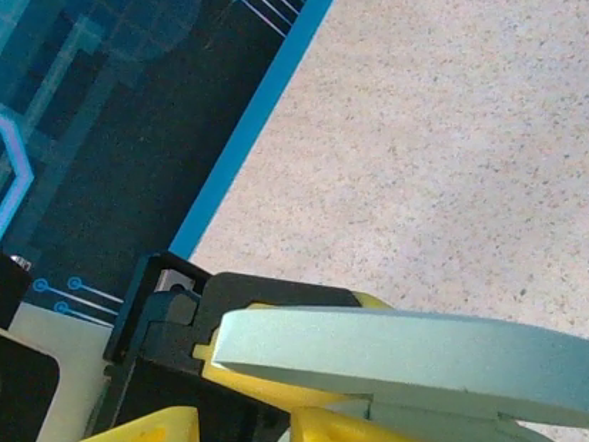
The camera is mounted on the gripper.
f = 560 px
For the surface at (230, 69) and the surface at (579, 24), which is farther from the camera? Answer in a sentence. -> For the surface at (230, 69) versus the surface at (579, 24), the deeper object is the surface at (230, 69).
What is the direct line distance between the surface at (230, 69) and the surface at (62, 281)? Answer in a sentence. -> The surface at (62, 281) lies at a distance from the surface at (230, 69) of about 35.8 cm.
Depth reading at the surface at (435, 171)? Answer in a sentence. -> The surface at (435, 171) appears at a camera distance of 50.2 cm.
